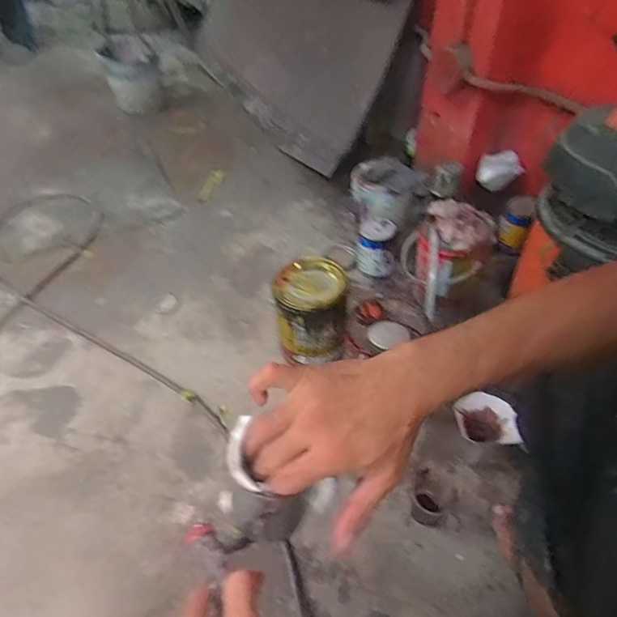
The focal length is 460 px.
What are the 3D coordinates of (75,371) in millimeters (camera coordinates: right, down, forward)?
(-546, 147, 1070)

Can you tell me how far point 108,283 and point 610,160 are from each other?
3.945ft

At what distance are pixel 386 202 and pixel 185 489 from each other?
847 mm

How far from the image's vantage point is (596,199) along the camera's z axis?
816 mm

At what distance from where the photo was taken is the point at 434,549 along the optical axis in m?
0.808

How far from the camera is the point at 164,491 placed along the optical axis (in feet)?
2.881

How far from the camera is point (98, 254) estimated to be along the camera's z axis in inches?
53.84

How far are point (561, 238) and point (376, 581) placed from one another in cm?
69.9

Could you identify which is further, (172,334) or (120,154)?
(120,154)

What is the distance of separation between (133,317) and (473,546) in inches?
36.93

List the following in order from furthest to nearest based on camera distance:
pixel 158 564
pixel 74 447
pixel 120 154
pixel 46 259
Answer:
1. pixel 120 154
2. pixel 46 259
3. pixel 74 447
4. pixel 158 564

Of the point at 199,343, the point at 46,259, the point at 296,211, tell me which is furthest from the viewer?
the point at 296,211

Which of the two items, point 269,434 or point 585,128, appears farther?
point 585,128

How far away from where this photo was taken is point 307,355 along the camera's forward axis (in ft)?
3.319

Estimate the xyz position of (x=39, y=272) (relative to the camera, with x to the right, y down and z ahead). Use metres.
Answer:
(-0.776, -0.104, 1.315)

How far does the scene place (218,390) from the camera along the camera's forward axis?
1025mm

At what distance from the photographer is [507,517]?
2.624 ft

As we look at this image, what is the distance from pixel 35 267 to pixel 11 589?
2.858ft

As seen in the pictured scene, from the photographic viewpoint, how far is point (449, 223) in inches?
40.87

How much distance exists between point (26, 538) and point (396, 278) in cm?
98.4

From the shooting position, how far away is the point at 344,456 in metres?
0.342

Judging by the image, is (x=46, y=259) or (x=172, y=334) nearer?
(x=172, y=334)

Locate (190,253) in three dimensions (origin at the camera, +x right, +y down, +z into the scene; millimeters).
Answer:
(-349, -162, 1351)
